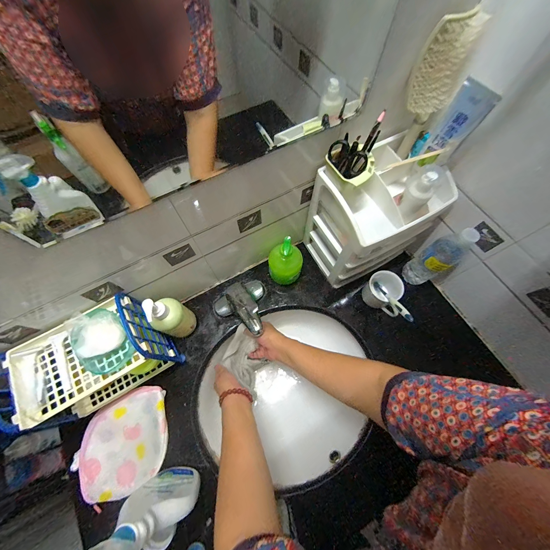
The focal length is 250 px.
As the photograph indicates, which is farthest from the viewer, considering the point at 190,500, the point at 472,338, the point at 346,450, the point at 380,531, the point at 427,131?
the point at 472,338

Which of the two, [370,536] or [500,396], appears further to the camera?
[370,536]

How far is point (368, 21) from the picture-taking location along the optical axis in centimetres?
49.7

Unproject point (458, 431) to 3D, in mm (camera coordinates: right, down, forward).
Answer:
(195, 166, 261)

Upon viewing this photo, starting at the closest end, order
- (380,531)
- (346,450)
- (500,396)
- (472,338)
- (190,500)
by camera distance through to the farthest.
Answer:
(500,396), (380,531), (190,500), (346,450), (472,338)

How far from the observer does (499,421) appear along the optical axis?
23.0 cm

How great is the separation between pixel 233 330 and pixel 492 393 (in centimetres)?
48.5

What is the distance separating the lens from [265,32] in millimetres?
807

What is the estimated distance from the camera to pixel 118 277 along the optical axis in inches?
18.78

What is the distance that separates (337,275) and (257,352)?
0.273 metres

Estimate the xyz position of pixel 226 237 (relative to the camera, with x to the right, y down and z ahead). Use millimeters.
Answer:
(-128, -98, 651)

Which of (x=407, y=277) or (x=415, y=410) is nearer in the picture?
(x=415, y=410)

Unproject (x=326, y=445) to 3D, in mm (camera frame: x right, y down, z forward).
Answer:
(120, 397, 573)

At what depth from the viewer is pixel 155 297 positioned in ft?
1.937

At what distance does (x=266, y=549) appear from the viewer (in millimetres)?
264

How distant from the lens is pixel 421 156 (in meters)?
0.453

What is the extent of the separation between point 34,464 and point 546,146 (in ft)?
4.129

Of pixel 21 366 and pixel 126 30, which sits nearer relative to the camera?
pixel 21 366

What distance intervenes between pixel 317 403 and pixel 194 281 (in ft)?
1.482

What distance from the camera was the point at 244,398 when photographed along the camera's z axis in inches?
19.54

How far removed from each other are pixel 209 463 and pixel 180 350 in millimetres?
245

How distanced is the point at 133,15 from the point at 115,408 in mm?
805

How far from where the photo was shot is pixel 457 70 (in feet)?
1.270
